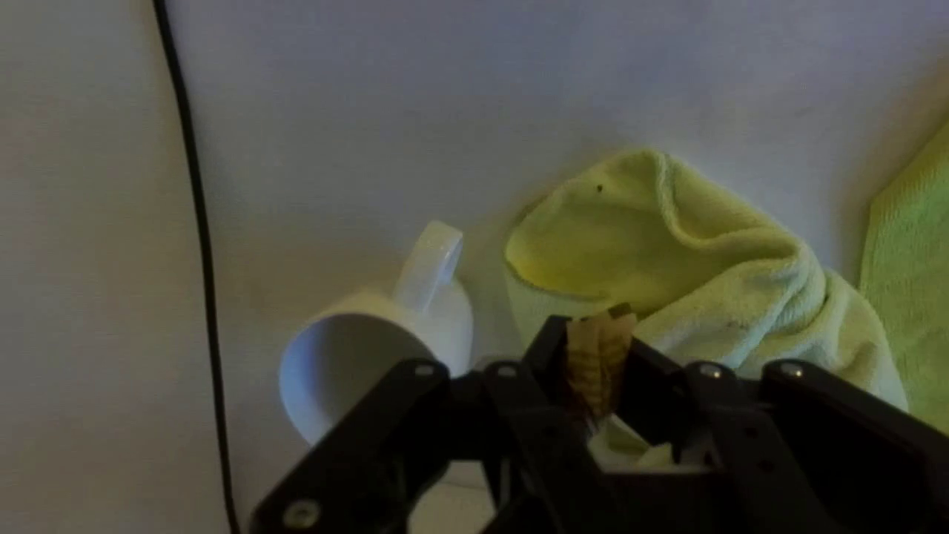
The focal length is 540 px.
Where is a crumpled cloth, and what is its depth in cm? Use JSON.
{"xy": [704, 289], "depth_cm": 26.7}
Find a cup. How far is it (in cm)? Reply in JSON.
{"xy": [448, 320], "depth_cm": 26.4}
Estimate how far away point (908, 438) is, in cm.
10.0
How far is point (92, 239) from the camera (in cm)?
37.5
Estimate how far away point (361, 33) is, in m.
0.296
